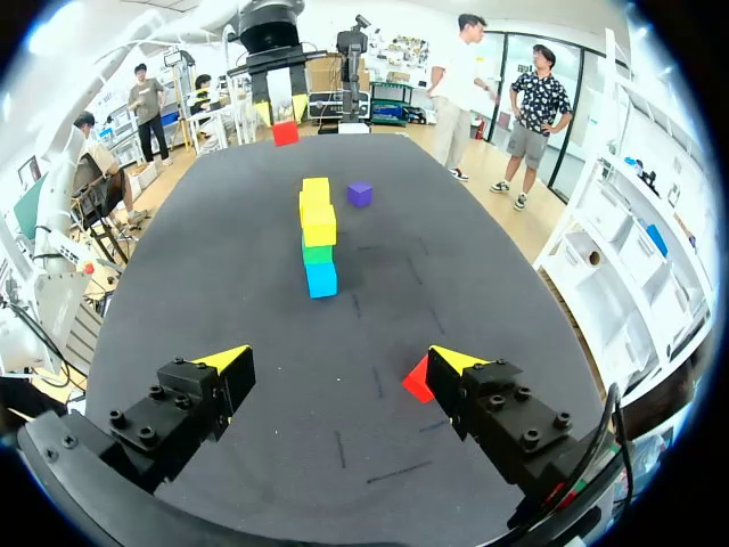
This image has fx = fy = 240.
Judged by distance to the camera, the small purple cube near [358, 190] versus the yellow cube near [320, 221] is farther.
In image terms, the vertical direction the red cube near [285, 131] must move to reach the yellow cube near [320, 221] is down.
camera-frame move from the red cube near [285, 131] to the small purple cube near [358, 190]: 9.5 cm to the right, 4.8 cm down and 11.3 cm forward
